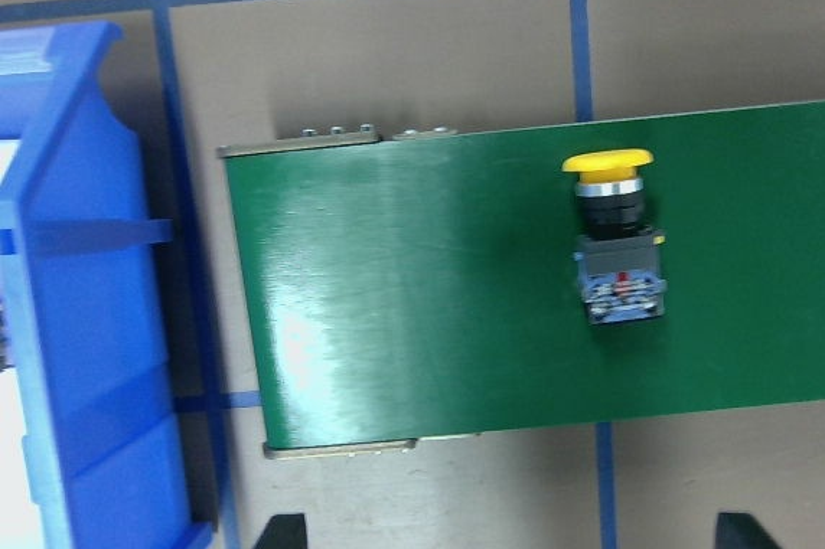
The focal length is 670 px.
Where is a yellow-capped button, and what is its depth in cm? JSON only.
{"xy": [613, 164], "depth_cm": 31.6}
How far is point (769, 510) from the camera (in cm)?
42.3
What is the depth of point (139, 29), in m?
0.386
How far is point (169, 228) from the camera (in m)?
0.394
